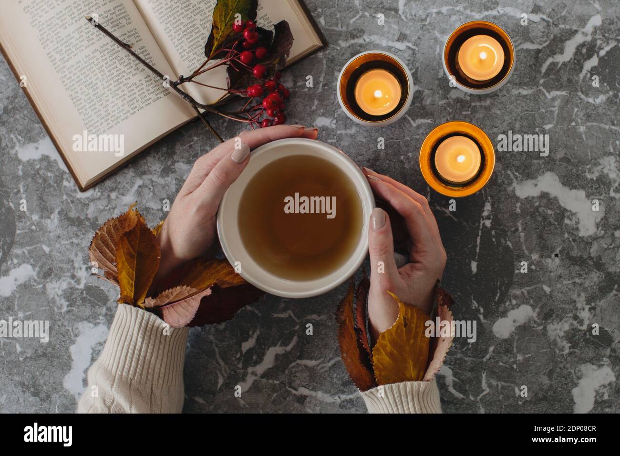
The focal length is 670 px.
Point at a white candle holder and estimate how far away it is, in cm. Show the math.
Pixel: (367, 66)
Edge pixels: (338, 101), (409, 70)
Size in the image = sqrt((409 - 338)^2 + (101 - 70)^2) = 77 px
Physical size ≈ 6.1 cm
Depth = focal length * physical size / size in the image = 670 * 6.1 / 77 = 53.1 cm
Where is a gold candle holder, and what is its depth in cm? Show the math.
Pixel: (433, 150)
Edge pixels: (423, 175), (490, 140)
Size in the image = sqrt((490 - 423)^2 + (175 - 140)^2) = 76 px
Physical size ≈ 5.9 cm
Depth = focal length * physical size / size in the image = 670 * 5.9 / 76 = 52.0 cm
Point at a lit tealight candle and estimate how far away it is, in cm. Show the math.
Pixel: (458, 159)
Edge pixels: (458, 135), (458, 183)
Size in the image = 183 - 135 = 48 px
Physical size ≈ 3.8 cm
Depth = focal length * physical size / size in the image = 670 * 3.8 / 48 = 53.0 cm
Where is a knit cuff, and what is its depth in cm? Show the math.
Pixel: (144, 348)
Edge pixels: (110, 327), (182, 371)
Size in the image = sqrt((182 - 110)^2 + (371 - 327)^2) = 84 px
Physical size ≈ 6.4 cm
Depth = focal length * physical size / size in the image = 670 * 6.4 / 84 = 51.0 cm
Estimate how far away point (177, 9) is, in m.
0.54
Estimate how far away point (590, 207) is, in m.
0.54
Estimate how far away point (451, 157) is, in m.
0.53
